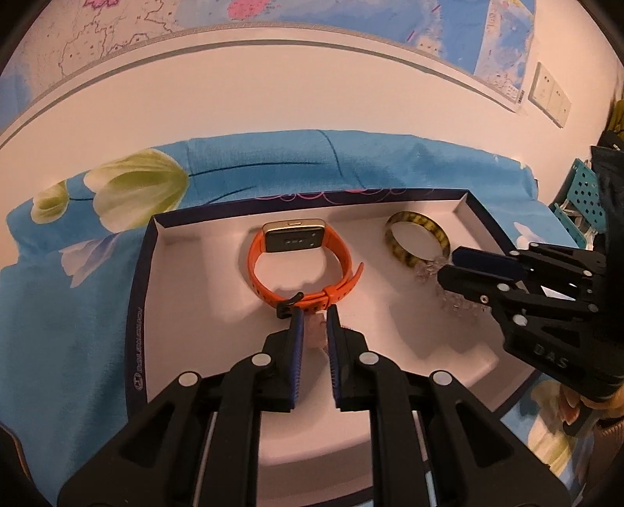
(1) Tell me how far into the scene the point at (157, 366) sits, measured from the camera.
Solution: 101 millimeters
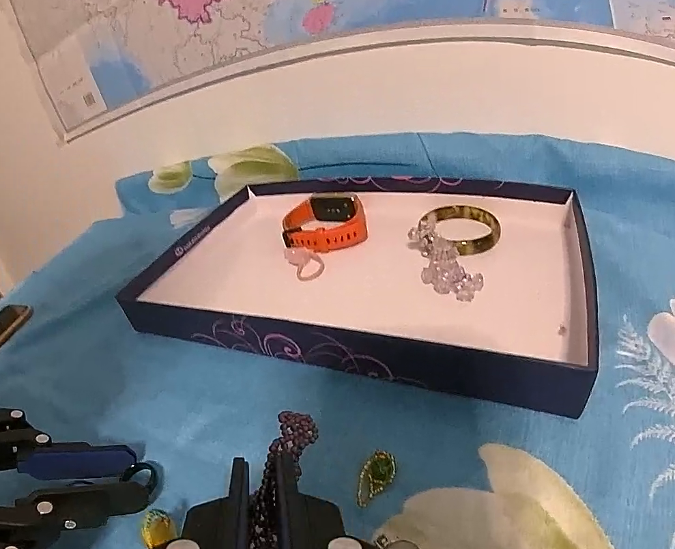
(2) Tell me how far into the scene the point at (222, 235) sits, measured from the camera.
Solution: 366 millimeters
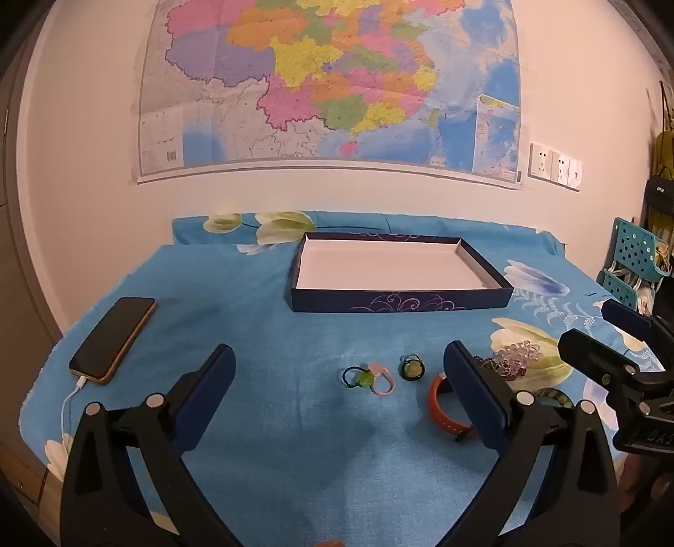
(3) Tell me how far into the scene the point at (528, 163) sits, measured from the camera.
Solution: 474 millimeters
